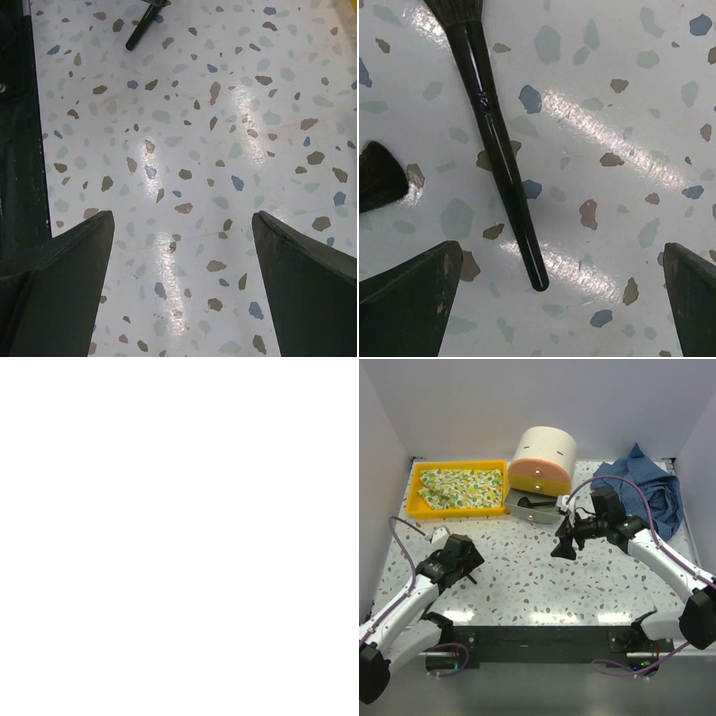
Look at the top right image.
In the direction the fingers point, how far is the thin dark brown long-handled brush at <495, 127> ahead of the jaws, in cm? Use a full sentence.
The remaining forward travel before the fingers are even with the thin dark brown long-handled brush at <495, 127> is 6.8 centimeters.
Is the thin dark brown long-handled brush at <495, 127> leftward or rightward of the gripper? Use a full sentence.
Compared with the jaws, the thin dark brown long-handled brush at <495, 127> is off to the left.
